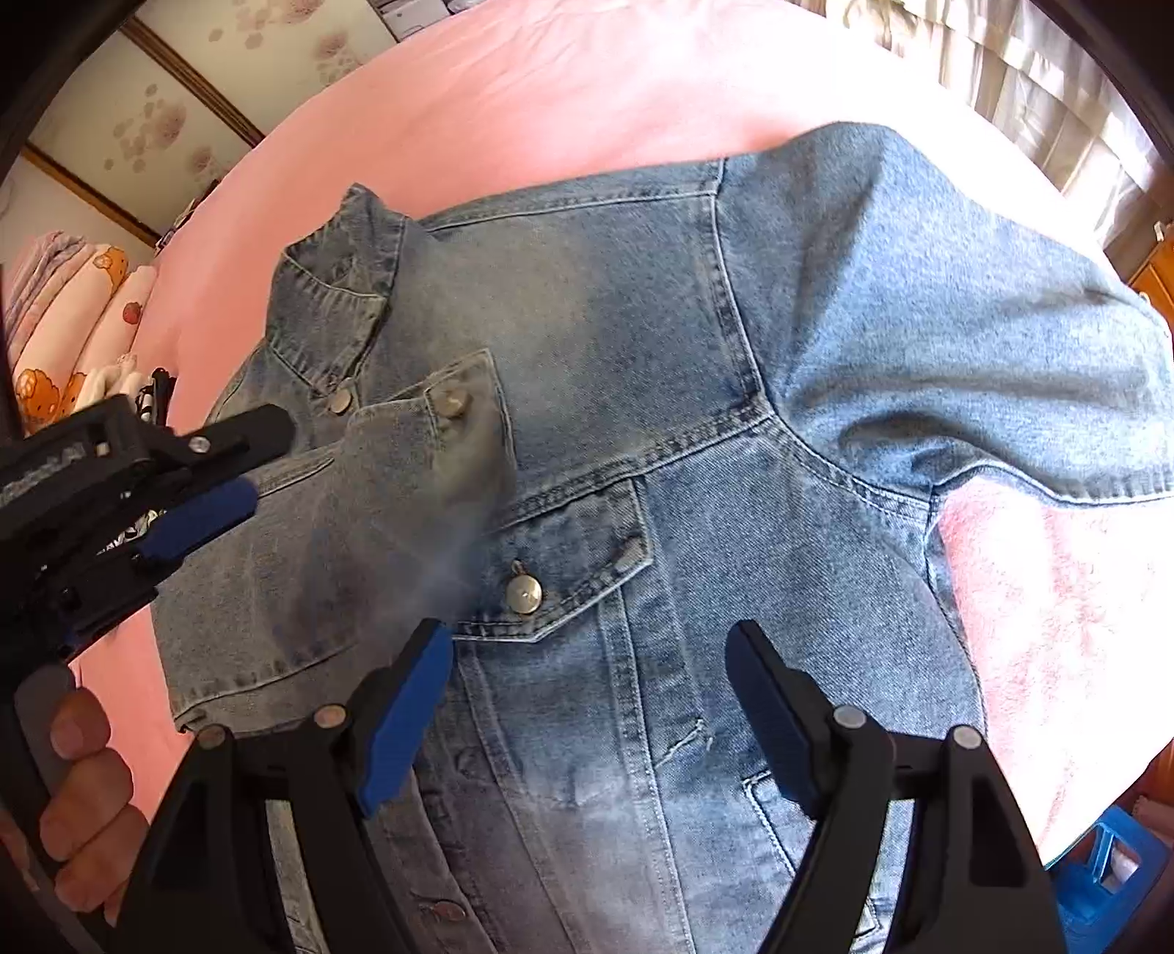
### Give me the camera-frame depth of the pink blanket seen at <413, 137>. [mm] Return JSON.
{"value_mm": 340}

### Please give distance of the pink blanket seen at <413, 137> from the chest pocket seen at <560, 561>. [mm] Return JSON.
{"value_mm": 487}

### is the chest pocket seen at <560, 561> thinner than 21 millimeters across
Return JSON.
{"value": false}

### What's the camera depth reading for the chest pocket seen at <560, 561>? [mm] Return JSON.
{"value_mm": 187}

